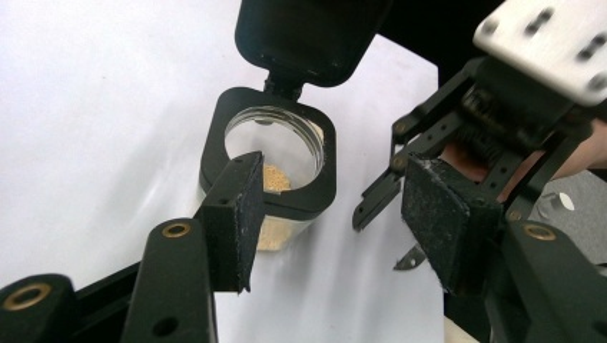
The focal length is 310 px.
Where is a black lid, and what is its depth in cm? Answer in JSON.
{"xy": [304, 39], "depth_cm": 17.5}
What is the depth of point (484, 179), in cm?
16.8
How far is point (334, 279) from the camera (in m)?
0.236
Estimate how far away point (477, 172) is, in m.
0.191
